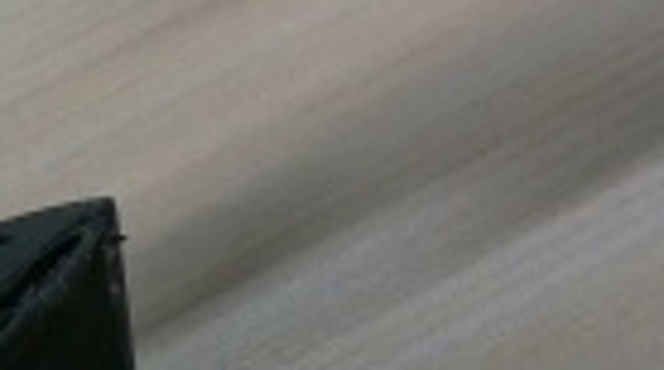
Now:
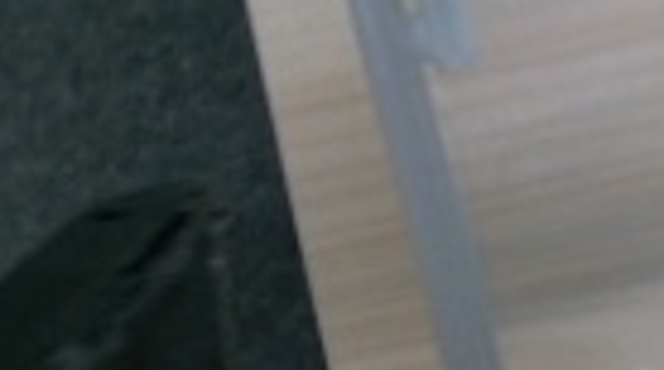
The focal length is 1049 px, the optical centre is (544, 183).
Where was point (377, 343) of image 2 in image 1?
out of view
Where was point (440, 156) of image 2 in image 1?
out of view
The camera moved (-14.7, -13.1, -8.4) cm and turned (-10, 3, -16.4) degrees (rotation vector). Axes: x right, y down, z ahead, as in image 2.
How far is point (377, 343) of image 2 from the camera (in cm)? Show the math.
Same point in image 1: out of view, so can't triangulate
Depth ~ 20.8 cm
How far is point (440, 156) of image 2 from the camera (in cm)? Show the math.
Same point in image 1: out of view, so can't triangulate
Depth ~ 21.3 cm
